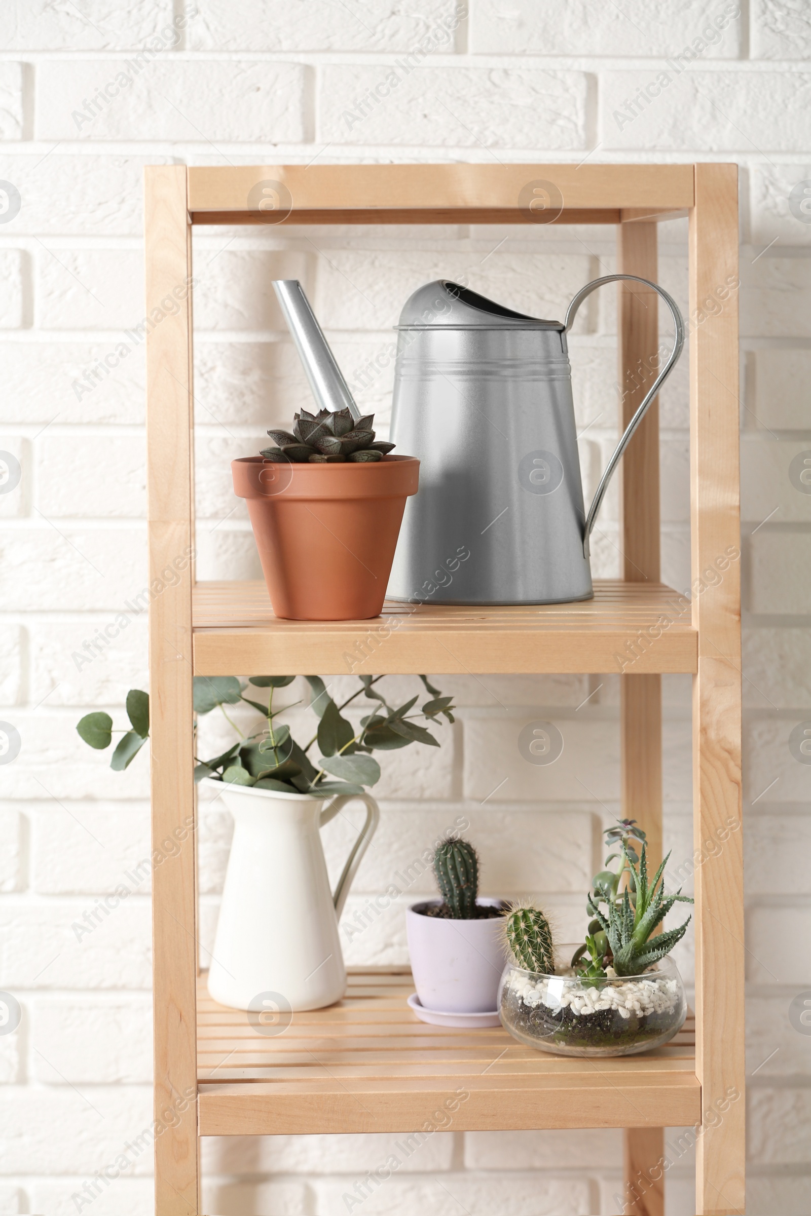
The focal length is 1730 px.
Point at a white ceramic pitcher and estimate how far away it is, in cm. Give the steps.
Pixel: (281, 903)
Edges: (271, 1010), (291, 795)
Apparent size = sqrt((291 - 271)**2 + (1010 - 795)**2) = 216 px
Actual size ~ 16.7 cm
Distance = focal length * actual size / apparent size = 1730 * 16.7 / 216 = 133.8 cm
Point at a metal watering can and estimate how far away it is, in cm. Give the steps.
Pixel: (495, 450)
Edges: (492, 603), (495, 304)
Apparent size = sqrt((495 - 492)**2 + (603 - 304)**2) = 299 px
Actual size ~ 21.8 cm
Distance = focal length * actual size / apparent size = 1730 * 21.8 / 299 = 126.1 cm
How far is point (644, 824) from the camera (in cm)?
143.1
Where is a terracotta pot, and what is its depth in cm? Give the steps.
Pixel: (326, 532)
Edges: (326, 466), (326, 619)
Apparent size = 619 - 466 = 153 px
Actual size ~ 10.5 cm
Distance = focal length * actual size / apparent size = 1730 * 10.5 / 153 = 118.7 cm
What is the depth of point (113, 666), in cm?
147.2
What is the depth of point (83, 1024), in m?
1.49
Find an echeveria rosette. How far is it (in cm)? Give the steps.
Pixel: (326, 441)
Edges: (260, 451), (393, 444)
Apparent size = sqrt((393 - 260)**2 + (451 - 444)**2) = 133 px
Actual size ~ 9.1 cm
Distance = focal length * actual size / apparent size = 1730 * 9.1 / 133 = 118.4 cm
